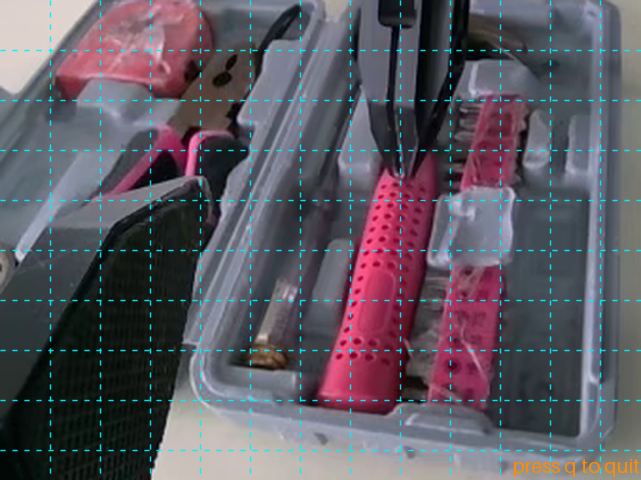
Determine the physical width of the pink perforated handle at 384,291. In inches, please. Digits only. 0.9
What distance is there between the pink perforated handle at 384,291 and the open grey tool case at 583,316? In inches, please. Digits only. 2.4
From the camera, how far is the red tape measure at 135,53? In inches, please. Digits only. 12.5
